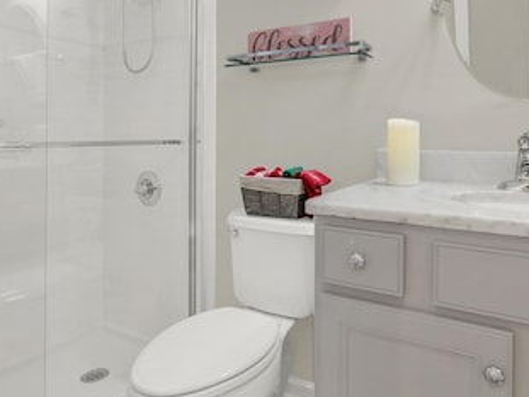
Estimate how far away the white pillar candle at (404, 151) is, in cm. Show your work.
Edge pixels: (402, 118), (402, 186)
Actual size: about 20.3 cm
Size in the image = 186 - 118 = 68 px
Focal length: about 400 px
Distance = focal length * actual size / size in the image = 400 * 20.3 / 68 = 119.4 cm
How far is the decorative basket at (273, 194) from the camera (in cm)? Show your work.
Edge pixels: (240, 193), (306, 198)
Actual size: about 21.7 cm
Size in the image = sqrt((306 - 240)^2 + (198 - 193)^2) = 66 px
Distance = focal length * actual size / size in the image = 400 * 21.7 / 66 = 131.5 cm
